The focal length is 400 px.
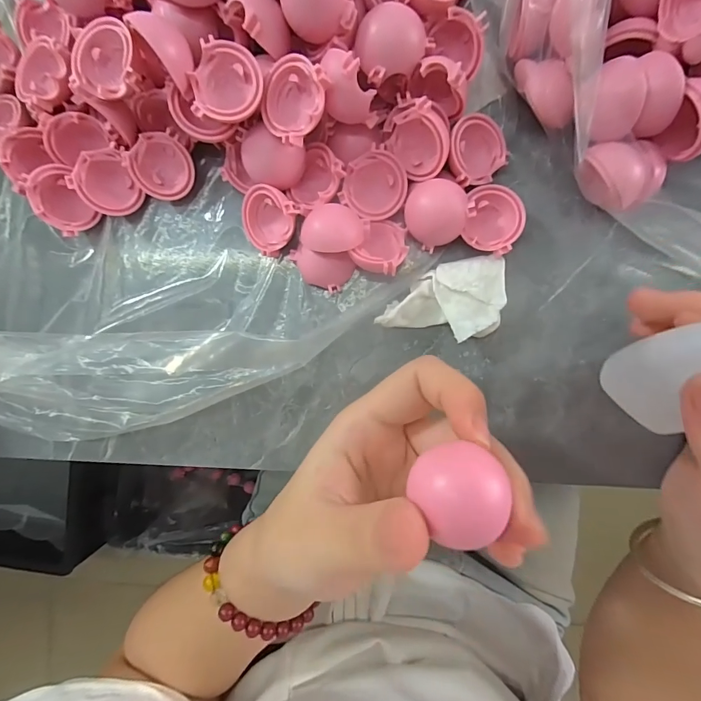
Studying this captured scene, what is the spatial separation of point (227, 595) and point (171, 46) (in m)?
0.25

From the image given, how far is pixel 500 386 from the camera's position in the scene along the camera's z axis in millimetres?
198

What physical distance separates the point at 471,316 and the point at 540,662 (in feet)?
1.03

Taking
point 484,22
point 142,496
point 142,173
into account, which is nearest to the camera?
point 484,22

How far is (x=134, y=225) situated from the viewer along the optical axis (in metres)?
0.20

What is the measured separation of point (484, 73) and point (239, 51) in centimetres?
11.3

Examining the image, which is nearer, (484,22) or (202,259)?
(484,22)

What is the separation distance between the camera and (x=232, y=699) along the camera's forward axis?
281mm

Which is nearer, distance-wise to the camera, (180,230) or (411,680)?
(180,230)

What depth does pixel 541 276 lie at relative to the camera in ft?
0.64

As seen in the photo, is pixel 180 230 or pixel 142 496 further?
pixel 142 496

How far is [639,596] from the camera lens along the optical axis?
0.21 metres

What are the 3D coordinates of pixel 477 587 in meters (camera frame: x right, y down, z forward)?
(0.102, 0.189, 0.316)

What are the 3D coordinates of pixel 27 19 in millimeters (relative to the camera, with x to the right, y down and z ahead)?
(-153, -158, 188)

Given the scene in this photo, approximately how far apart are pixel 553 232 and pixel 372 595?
0.931 feet

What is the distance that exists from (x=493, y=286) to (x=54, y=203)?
8.51 inches

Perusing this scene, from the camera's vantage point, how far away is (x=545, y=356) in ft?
0.65

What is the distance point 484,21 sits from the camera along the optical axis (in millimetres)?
156

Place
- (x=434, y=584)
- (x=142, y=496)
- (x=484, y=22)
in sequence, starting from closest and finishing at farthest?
1. (x=484, y=22)
2. (x=434, y=584)
3. (x=142, y=496)

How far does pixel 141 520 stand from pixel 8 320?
880mm

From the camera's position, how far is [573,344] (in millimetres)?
195

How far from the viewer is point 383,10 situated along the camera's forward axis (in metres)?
0.16

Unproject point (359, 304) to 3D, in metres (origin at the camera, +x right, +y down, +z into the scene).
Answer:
(0.005, -0.024, 0.200)
